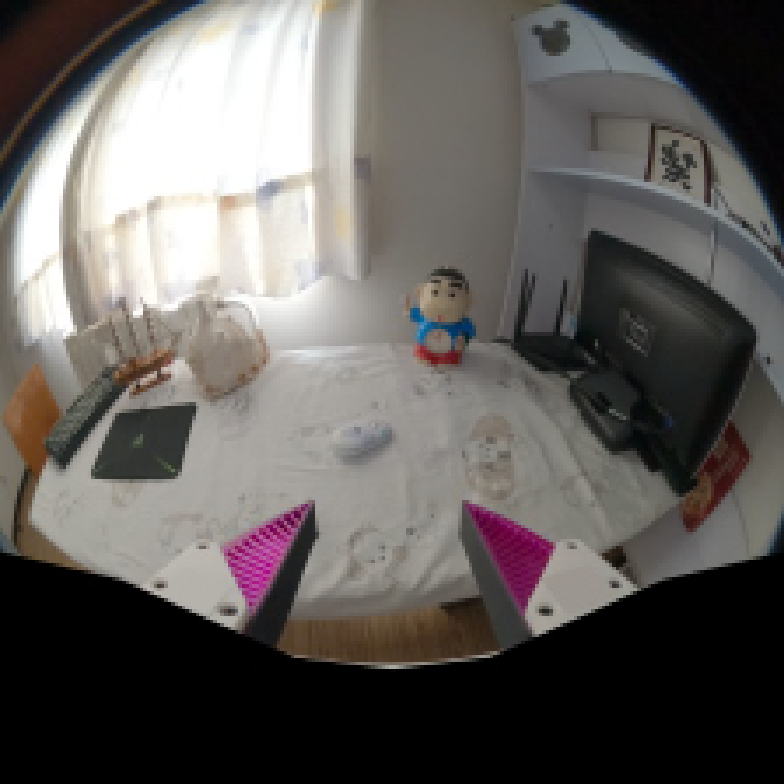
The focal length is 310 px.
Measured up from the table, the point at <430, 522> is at zero inches.
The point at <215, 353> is four inches above the table.
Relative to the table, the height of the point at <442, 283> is eight inches.
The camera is fifteen inches above the table.
